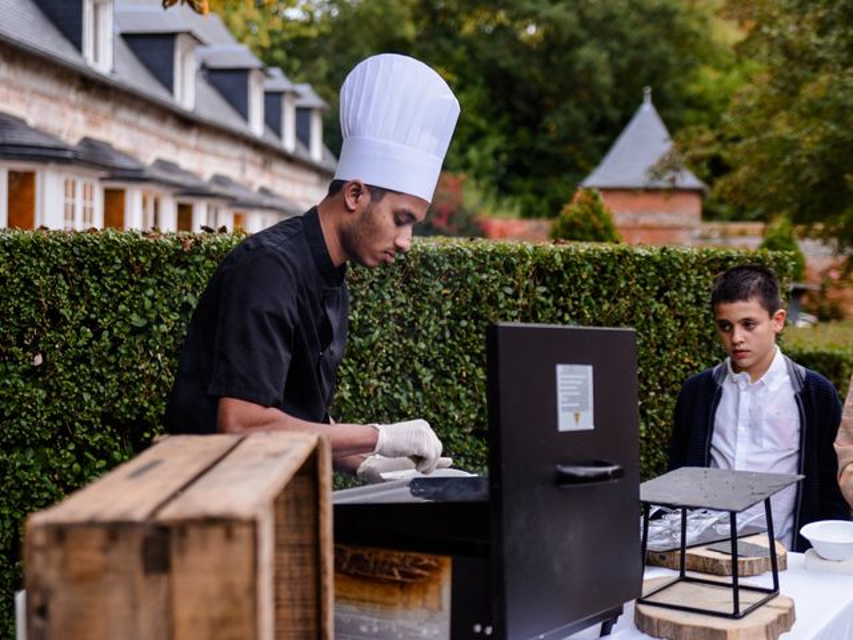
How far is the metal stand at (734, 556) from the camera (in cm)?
242.2
